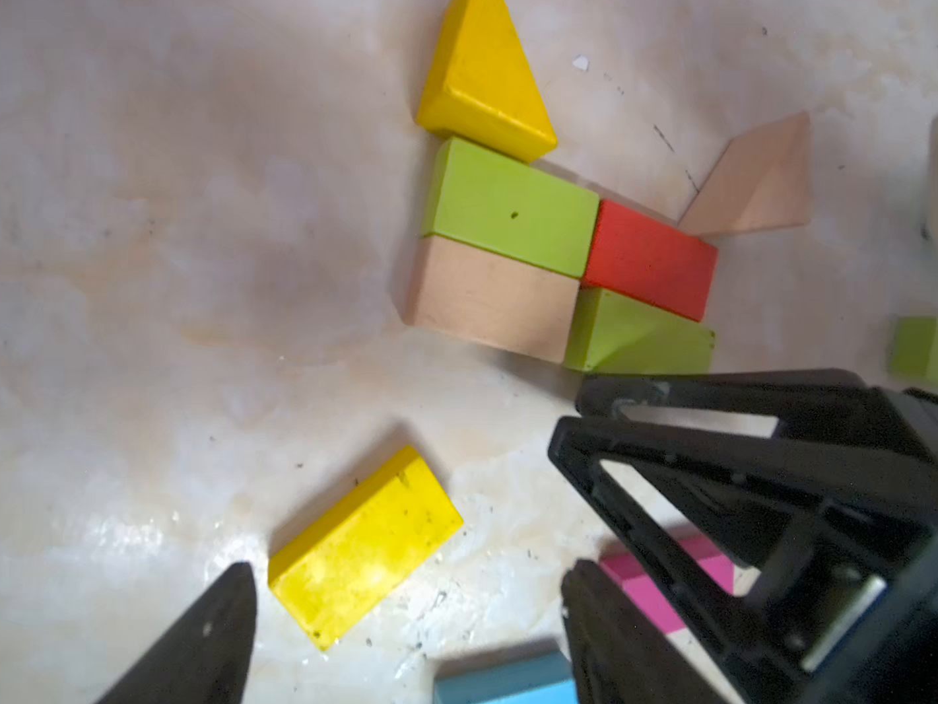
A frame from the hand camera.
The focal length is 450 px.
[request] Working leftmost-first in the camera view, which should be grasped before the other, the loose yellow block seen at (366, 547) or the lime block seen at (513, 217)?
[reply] the loose yellow block
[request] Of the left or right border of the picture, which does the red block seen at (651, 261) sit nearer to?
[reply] right
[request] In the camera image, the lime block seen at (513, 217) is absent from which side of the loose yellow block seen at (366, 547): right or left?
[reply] left
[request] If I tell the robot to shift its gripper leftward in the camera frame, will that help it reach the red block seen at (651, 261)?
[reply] no
